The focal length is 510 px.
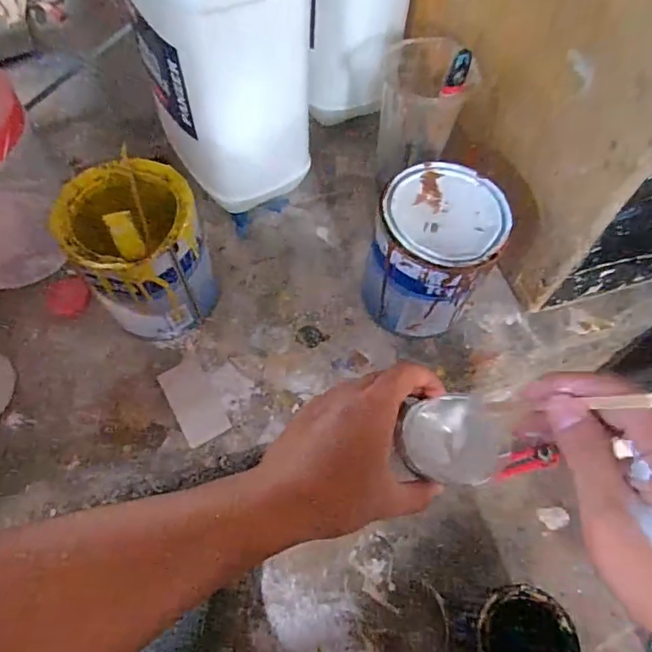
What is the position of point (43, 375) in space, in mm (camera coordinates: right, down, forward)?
(-263, 46, 471)

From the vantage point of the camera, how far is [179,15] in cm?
36.9

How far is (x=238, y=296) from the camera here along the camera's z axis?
0.520 m

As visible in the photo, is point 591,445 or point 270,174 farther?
point 270,174

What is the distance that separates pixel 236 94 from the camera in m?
0.431

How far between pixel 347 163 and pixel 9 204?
0.382 meters

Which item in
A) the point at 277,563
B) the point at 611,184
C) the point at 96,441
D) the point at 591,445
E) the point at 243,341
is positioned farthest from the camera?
the point at 277,563

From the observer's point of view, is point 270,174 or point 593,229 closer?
point 593,229

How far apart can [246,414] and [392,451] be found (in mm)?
171

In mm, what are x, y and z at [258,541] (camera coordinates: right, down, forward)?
(-41, 131, 307)

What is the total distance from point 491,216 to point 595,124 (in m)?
0.094

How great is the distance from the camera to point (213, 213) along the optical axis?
564 millimetres

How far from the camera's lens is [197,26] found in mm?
369

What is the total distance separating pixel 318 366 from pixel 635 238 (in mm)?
296

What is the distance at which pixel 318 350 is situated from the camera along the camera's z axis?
19.37 inches

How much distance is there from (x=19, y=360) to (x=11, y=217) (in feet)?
0.619

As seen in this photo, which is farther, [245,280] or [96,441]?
[245,280]

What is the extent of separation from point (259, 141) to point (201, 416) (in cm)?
26.4

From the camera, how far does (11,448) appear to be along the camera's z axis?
431 millimetres

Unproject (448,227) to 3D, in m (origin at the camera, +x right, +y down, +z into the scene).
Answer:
(0.099, -0.080, 0.410)

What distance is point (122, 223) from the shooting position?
14.54 inches

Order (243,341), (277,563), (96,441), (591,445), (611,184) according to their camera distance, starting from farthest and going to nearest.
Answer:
(277,563), (243,341), (96,441), (611,184), (591,445)

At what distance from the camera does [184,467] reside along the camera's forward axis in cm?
43.2
